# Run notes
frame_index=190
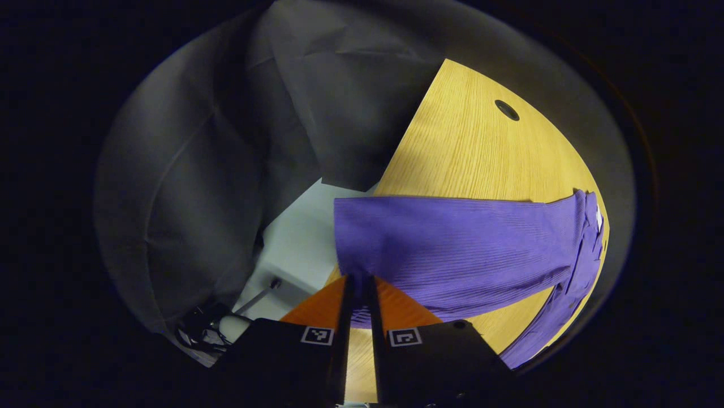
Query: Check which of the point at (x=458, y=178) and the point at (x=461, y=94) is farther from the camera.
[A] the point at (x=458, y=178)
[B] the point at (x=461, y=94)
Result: B
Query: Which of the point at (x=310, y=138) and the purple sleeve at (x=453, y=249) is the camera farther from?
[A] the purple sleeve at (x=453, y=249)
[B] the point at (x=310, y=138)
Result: B
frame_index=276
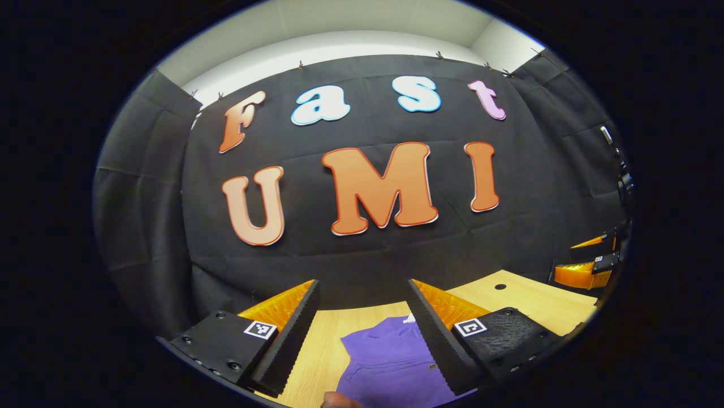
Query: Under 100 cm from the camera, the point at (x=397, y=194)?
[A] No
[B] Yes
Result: B
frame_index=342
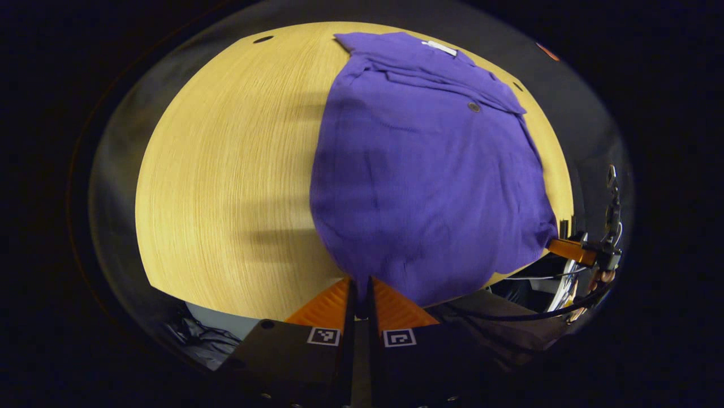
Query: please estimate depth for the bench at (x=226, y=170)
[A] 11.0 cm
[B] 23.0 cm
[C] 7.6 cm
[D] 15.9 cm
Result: D
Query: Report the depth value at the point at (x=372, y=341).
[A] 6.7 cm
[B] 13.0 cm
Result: A
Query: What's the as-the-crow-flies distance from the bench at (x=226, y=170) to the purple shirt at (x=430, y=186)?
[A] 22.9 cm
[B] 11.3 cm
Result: A
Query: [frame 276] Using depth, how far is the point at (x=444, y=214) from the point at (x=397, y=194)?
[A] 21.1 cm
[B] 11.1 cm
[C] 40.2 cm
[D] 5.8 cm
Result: A
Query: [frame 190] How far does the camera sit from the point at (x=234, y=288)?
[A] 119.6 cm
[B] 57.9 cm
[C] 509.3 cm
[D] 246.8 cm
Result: B
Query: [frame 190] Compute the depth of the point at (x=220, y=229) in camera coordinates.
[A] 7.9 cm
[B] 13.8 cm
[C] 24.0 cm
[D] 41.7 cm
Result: D
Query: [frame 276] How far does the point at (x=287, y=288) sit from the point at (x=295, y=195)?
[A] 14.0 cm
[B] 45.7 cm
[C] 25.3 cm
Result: B
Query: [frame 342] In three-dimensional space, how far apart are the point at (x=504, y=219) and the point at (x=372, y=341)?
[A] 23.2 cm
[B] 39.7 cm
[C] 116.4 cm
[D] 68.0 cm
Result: A
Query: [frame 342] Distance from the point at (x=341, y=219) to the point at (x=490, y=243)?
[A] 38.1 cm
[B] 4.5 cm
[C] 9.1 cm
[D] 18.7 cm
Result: D
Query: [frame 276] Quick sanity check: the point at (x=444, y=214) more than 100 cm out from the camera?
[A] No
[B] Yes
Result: A
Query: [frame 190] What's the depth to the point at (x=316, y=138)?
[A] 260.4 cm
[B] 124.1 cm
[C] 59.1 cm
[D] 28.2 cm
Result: C
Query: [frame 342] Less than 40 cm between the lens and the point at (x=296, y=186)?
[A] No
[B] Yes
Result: B
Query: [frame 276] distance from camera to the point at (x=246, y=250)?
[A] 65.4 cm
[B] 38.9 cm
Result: A
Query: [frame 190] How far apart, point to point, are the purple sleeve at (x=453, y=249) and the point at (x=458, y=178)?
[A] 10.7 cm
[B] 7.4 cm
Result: B
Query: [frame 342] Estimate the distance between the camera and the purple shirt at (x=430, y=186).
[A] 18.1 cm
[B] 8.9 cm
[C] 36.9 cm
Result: A
